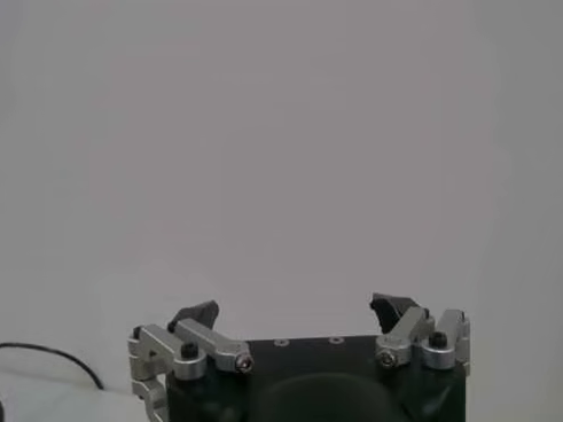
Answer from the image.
closer to camera (point column 380, row 99 vs point column 163, row 177): Point column 380, row 99
Euclidean point column 380, row 99–point column 163, row 177: 31 cm
point column 300, row 189 distance from lens: 49 cm
